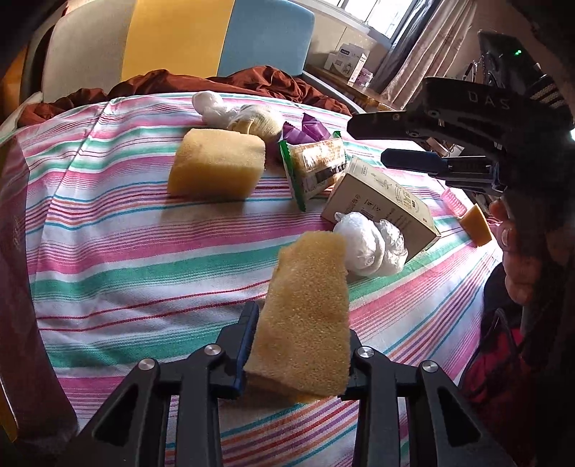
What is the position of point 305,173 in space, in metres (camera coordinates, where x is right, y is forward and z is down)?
(0.016, 0.175, -0.064)

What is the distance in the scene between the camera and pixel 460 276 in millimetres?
229

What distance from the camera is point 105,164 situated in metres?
0.15

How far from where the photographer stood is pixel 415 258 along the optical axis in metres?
0.21

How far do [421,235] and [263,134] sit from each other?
178 mm

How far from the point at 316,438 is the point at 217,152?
0.19m

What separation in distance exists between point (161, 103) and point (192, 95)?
0.237ft

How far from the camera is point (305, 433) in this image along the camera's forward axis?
0.289ft

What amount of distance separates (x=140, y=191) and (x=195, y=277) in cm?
8.9

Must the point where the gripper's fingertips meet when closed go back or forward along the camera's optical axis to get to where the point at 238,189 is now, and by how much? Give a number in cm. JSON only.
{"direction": "forward", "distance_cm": 2.6}

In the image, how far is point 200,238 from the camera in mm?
138

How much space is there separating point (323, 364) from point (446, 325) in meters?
0.19

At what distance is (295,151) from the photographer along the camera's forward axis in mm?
166

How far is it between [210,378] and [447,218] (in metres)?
0.44

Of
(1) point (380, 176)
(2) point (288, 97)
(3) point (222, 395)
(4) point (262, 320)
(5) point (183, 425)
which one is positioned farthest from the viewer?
(2) point (288, 97)

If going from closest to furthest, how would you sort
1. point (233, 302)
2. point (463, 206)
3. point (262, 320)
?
1. point (262, 320)
2. point (233, 302)
3. point (463, 206)

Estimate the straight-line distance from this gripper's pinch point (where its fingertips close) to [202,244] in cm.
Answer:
6.7

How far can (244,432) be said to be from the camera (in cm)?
8.1

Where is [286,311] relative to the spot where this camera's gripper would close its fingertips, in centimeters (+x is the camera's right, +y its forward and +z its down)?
(0.1, -5.0, -1.2)

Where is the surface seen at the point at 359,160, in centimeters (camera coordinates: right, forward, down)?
(6.9, 18.6, -8.5)

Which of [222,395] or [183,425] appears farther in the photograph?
[222,395]

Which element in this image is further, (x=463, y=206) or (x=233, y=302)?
(x=463, y=206)

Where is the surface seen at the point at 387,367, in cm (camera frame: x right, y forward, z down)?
(3.6, 6.4, 4.1)

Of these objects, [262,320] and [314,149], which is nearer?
[262,320]

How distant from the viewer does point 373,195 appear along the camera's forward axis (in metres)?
0.16

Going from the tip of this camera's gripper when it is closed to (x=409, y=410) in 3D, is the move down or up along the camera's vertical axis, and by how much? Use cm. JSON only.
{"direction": "down", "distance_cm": 2.3}

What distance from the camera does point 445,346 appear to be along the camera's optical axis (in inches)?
6.10
